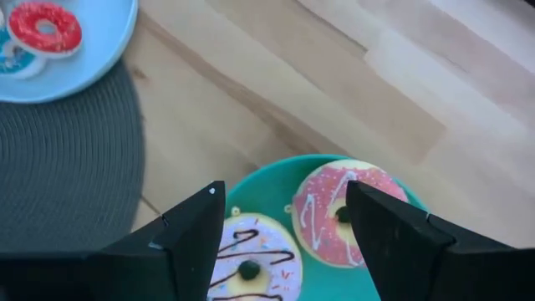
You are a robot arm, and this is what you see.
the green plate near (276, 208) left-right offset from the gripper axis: left: 0.3 centimetres
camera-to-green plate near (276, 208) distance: 22.2 centimetres
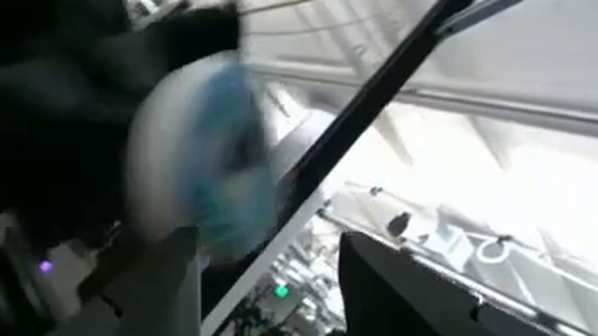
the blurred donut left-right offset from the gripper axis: left: 1.6 centimetres
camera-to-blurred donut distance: 12.0 centimetres
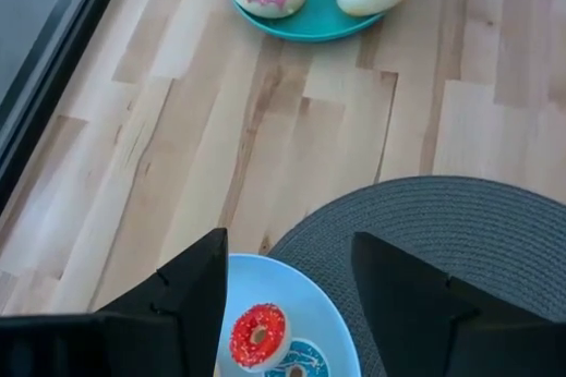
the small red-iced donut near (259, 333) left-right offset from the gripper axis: left: 1.3 centimetres
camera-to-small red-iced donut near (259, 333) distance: 25.8 centimetres
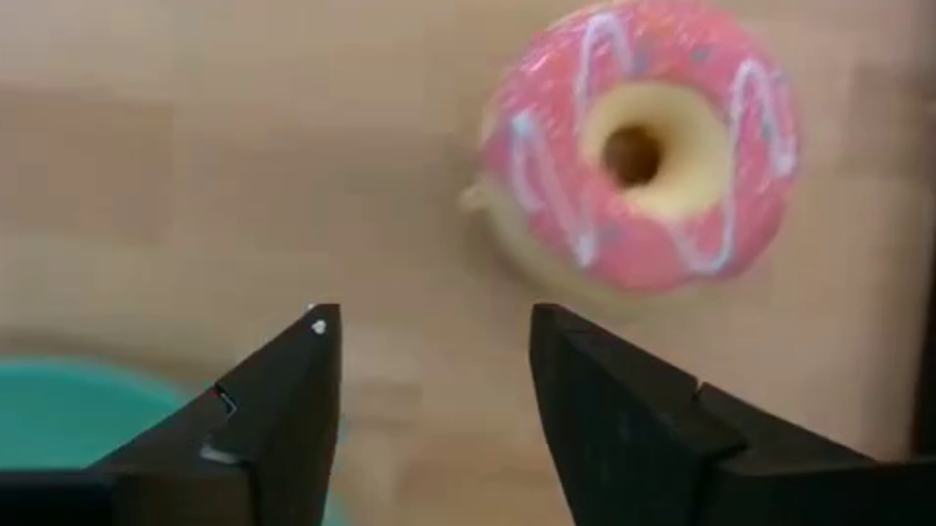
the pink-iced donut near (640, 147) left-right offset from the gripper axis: right: 5.7 centimetres
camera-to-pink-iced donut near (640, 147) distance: 17.0 centimetres
